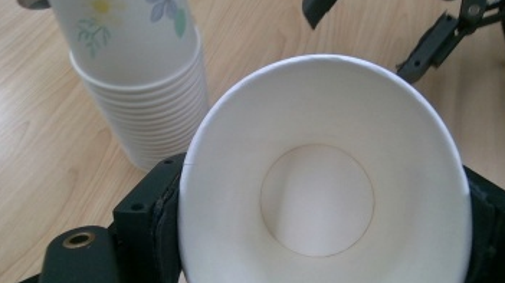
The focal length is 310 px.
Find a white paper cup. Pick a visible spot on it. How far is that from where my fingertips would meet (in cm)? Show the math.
Where the fingertips would meet: at (301, 186), depth ≈ 11.2 cm
White paper cup: at (324, 204), depth ≈ 10.8 cm
Forward = object depth - fingertip depth = 10.8 - 11.2 = -0.4 cm
Right of the fingertips ≈ 0.8 cm
Down from the fingertips ≈ 0.6 cm
Total distance = √(forward² + right² + down²) = √((-0.4)² + 0.8² + 0.6²) = 1.1 cm
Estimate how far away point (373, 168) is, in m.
0.100
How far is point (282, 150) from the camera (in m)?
0.105
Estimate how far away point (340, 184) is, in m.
0.107
